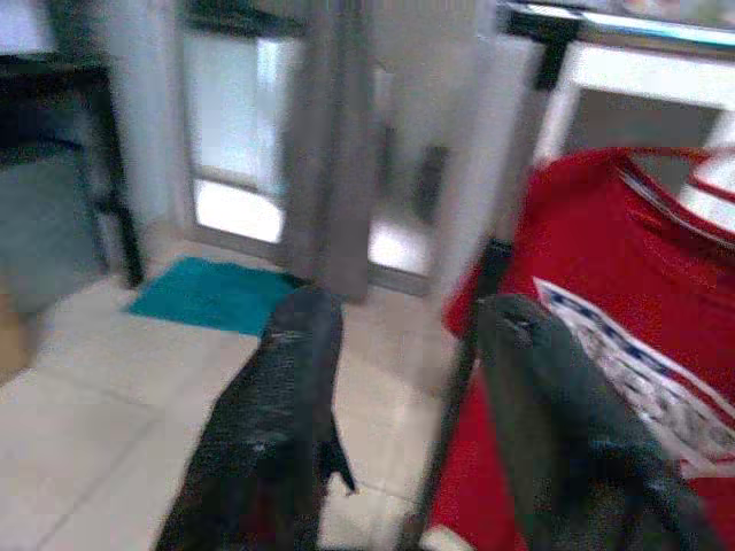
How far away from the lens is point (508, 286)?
530 millimetres

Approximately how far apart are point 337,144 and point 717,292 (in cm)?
94.0

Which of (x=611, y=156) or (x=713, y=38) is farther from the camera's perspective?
(x=611, y=156)

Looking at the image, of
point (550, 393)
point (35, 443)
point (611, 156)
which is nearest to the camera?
point (550, 393)

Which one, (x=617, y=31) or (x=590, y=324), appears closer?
(x=617, y=31)

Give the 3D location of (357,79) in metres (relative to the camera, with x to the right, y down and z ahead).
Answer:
(-0.035, -0.461, 1.095)

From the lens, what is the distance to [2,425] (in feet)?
3.078

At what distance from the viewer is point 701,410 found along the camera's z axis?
1.362 feet

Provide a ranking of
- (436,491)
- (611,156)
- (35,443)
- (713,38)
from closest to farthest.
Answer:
(713,38) < (611,156) < (436,491) < (35,443)

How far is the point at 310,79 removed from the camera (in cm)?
111.5

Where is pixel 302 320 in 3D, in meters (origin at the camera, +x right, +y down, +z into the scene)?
(-0.012, 0.008, 0.080)

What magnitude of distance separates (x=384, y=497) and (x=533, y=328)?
38.04 inches

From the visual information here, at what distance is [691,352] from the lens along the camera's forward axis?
1.333ft

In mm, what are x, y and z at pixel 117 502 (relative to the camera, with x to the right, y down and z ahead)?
(-472, 419, 862)

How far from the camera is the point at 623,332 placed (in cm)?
44.7

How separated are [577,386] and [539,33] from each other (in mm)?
336

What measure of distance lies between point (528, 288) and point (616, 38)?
267 mm

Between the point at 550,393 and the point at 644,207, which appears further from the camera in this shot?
the point at 644,207

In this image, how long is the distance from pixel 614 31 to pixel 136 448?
3.398 feet

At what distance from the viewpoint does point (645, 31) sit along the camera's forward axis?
0.311 m

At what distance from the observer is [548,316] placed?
3.37 inches

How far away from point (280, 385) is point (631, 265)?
44.1 cm

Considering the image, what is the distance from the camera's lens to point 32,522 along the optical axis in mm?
818
